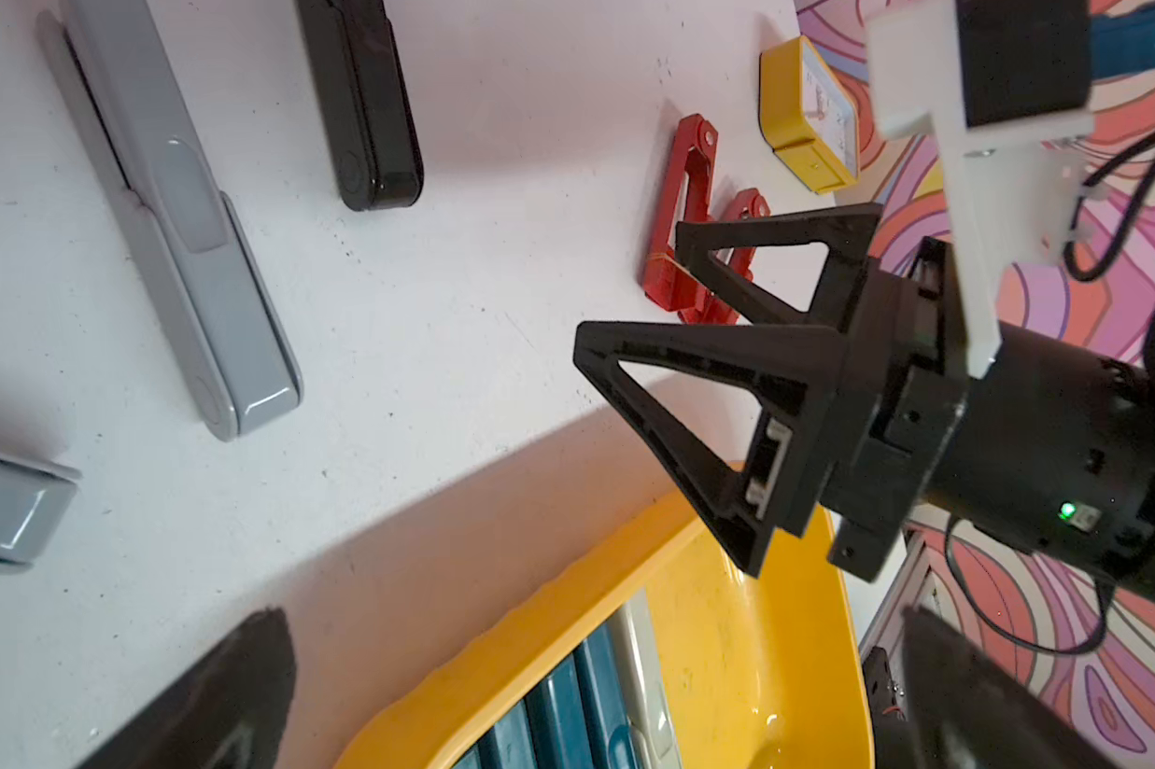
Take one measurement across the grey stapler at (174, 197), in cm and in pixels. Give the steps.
Actual span ~ 3.3 cm
Edge pixels: (118, 221), (213, 181)
Apparent span = sqrt((213 - 118)**2 + (221 - 181)**2) = 103 px
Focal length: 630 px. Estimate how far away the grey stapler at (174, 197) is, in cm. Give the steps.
Distance from the camera = focal length * actual span / apparent span = 630 * 3.3 / 103 = 20.2 cm
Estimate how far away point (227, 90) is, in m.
0.245
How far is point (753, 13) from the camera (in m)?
0.615
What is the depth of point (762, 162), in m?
0.583
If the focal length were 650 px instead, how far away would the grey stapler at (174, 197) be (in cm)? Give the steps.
Distance from the camera = focal length * actual span / apparent span = 650 * 3.3 / 103 = 20.8 cm
